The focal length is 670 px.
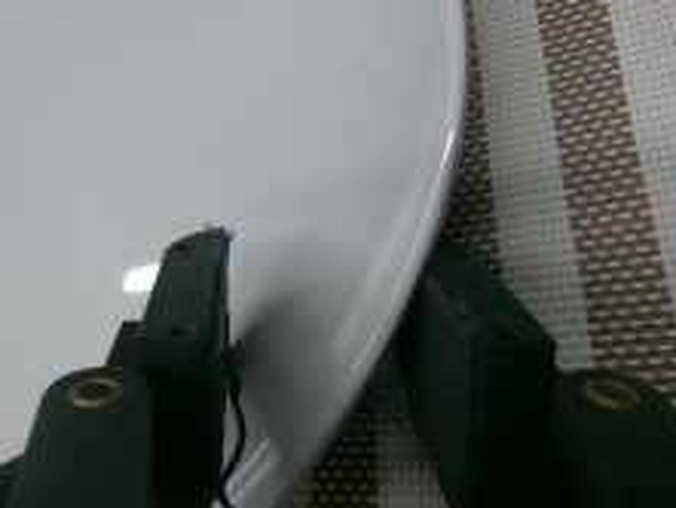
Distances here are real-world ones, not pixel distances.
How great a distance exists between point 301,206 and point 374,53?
2.7 centimetres

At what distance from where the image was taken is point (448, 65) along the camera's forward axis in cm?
8.9

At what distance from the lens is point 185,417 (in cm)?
7.0

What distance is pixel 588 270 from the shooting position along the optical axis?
109 mm

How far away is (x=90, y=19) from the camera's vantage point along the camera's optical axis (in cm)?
17.0

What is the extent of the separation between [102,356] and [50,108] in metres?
0.082

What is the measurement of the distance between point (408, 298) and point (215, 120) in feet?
0.220

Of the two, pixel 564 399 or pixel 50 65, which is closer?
pixel 564 399

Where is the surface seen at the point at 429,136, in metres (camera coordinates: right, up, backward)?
(0.011, 0.015, -0.087)

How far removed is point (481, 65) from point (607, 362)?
0.060 metres

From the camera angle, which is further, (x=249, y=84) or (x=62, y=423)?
(x=249, y=84)

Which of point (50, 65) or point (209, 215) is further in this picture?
point (50, 65)

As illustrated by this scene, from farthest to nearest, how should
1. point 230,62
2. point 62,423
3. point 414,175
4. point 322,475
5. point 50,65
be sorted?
point 50,65, point 230,62, point 322,475, point 414,175, point 62,423

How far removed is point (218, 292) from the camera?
0.080 m

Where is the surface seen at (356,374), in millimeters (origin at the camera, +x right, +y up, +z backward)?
(2, -15, -83)

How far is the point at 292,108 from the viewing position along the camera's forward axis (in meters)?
0.116

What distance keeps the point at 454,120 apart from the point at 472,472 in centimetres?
4.2

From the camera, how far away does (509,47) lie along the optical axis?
0.129 meters

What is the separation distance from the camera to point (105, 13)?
16.8 centimetres

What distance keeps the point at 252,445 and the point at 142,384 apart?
0.024m

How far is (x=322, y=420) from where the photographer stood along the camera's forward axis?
0.082 meters

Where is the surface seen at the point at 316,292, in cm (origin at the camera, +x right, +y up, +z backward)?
(-0.3, -0.5, -9.4)

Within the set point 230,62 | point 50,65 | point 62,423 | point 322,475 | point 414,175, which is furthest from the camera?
point 50,65
